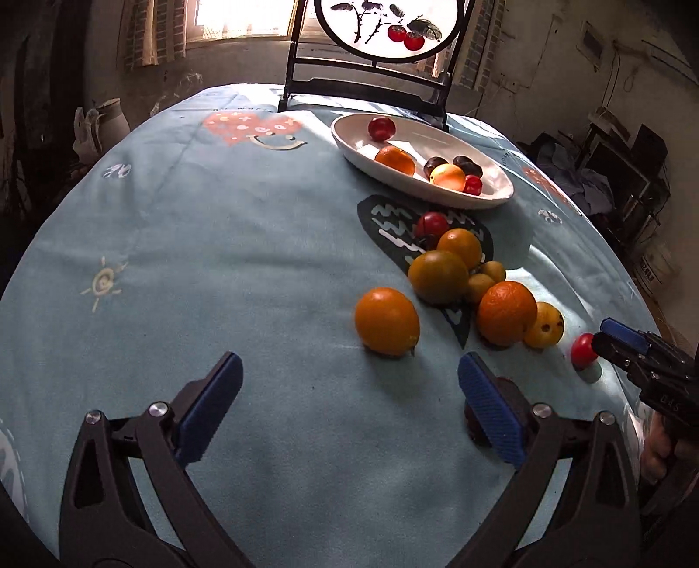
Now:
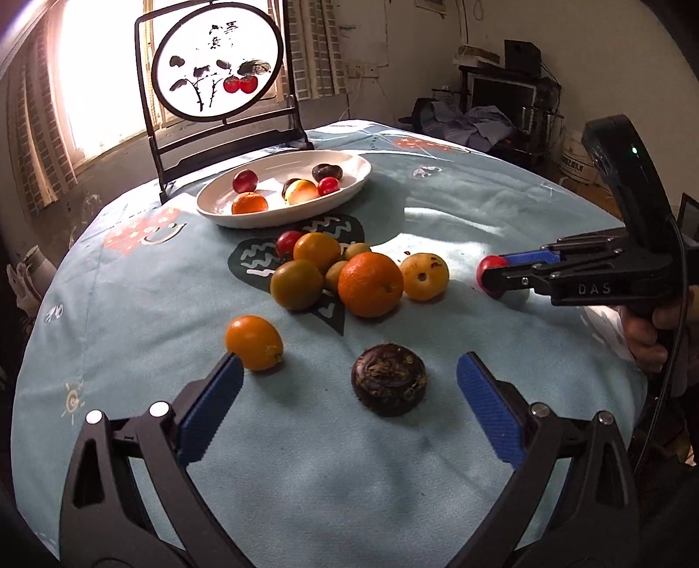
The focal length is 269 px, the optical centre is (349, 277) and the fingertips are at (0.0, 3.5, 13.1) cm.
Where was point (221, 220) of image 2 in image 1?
[359, 160]
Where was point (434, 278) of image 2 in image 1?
[554, 335]
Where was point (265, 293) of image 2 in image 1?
[394, 264]
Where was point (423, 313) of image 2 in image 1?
[529, 359]
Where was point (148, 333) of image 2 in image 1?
[238, 244]
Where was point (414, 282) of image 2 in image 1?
[537, 329]
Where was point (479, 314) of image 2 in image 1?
[565, 381]
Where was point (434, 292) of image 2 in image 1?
[545, 345]
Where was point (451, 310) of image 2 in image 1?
[548, 367]
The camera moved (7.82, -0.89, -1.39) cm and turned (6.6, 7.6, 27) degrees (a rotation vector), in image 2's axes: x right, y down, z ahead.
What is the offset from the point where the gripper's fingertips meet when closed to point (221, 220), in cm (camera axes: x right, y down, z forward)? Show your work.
Match in image 1: (359, 160)
Lens distortion: too large to triangulate
Estimated depth ≈ 27.6 cm
Right of the camera ≈ -14.6 cm
Down from the camera ≈ -6.5 cm
From the fingertips = (right, down, depth) - fingertips = (-14.6, -6.5, 27.6) - (0.0, 3.5, 13.1) = (-14.6, -10.0, 14.5) cm
If I closed now, would that point be between the fingertips? no
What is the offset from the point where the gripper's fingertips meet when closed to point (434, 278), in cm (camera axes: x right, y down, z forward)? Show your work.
Match in image 1: (554, 335)
Lens distortion: too large to triangulate
Estimated depth ≈ 18.6 cm
Right of the camera ≈ 6.1 cm
Down from the camera ≈ 0.1 cm
From the fingertips = (right, down, depth) - fingertips = (6.1, 0.1, 18.6) - (0.0, 3.5, 13.1) = (6.1, -3.4, 5.5) cm
If I closed now, would that point be between the fingertips? no
